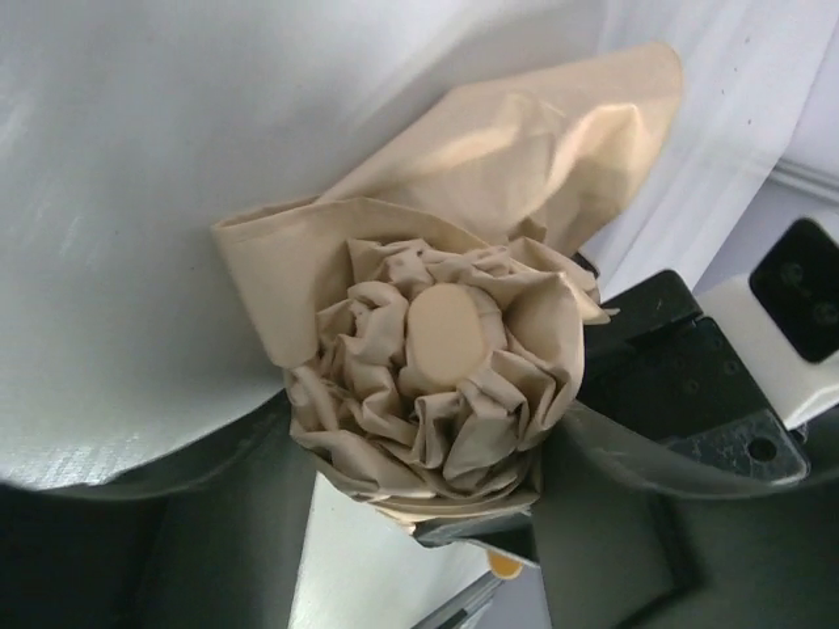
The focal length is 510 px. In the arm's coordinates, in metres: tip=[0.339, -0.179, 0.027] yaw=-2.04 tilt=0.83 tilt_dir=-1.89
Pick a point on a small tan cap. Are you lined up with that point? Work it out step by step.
Small tan cap: at (450, 338)
Where the gripper would land, going straight down: (366, 337)
Error right in the picture ≈ -0.015 m (measured in the arm's xy plane; from this camera angle, the point appears right of the landing spot)
Error up in the picture ≈ 0.044 m
Picture right, in the arm's axes = (cos(yaw), sin(yaw)) = (cos(-2.04), sin(-2.04)) = (-0.452, -0.892)
Picture up, in the arm's axes = (-sin(yaw), cos(yaw)) = (0.892, -0.452)
Move = error right × picture right + error up × picture up = -0.015 × (-0.452, -0.892) + 0.044 × (0.892, -0.452) = (0.046, -0.007) m
Target = tip + move = (0.339, -0.179) + (0.046, -0.007) = (0.385, -0.186) m
Length of the move = √(0.046² + (-0.007)²) = 0.047 m
Lined up (within 0.02 m)? 0.047 ≥ 0.02, so no
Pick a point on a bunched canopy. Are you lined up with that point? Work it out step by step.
Bunched canopy: at (393, 433)
Where the gripper would land, going straight down: (366, 337)
Error right in the picture ≈ -0.032 m (measured in the arm's xy plane; from this camera angle, the point appears right of the landing spot)
Error up in the picture ≈ 0.032 m (measured in the arm's xy plane; from this camera angle, the point appears below the landing spot)
Picture right, in the arm's axes = (cos(yaw), sin(yaw)) = (cos(-2.04), sin(-2.04)) = (-0.452, -0.892)
Picture up, in the arm's axes = (-sin(yaw), cos(yaw)) = (0.892, -0.452)
Move = error right × picture right + error up × picture up = -0.032 × (-0.452, -0.892) + 0.032 × (0.892, -0.452) = (0.043, 0.014) m
Target = tip + move = (0.339, -0.179) + (0.043, 0.014) = (0.382, -0.165) m
Length of the move = √(0.043² + 0.014²) = 0.045 m
Lined up (within 0.02 m)? 0.045 ≥ 0.02, so no
